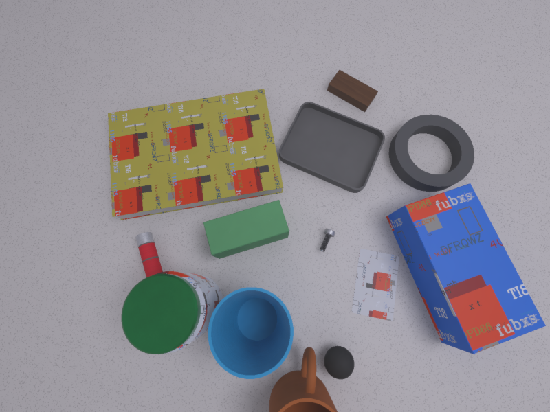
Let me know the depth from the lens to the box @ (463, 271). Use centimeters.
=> 34.1
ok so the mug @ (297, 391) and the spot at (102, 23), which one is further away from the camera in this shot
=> spot at (102, 23)
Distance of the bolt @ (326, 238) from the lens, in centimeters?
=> 40.6
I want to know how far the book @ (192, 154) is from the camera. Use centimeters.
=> 42.3
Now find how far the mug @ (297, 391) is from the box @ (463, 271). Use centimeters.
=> 22.7
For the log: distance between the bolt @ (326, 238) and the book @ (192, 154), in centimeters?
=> 22.3
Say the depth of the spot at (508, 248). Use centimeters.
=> 41.2
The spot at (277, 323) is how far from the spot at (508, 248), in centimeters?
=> 33.4
